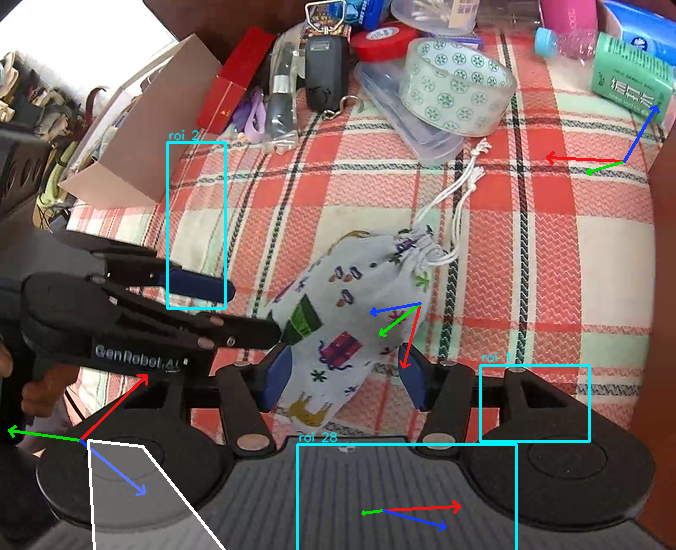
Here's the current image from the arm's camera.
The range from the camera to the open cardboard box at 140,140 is 0.329 m.
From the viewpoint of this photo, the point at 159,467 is 0.042 m away.
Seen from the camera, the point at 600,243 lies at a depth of 0.169 m.
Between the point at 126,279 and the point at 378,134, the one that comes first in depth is the point at 126,279.
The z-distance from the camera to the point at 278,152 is 0.310 m.
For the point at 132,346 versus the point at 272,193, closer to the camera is the point at 132,346.
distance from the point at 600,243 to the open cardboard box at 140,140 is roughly 0.508 m
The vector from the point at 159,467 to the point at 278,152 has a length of 0.315 m.
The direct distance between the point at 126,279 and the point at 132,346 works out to 0.092 m.
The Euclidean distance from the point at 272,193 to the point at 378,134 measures 0.116 m.
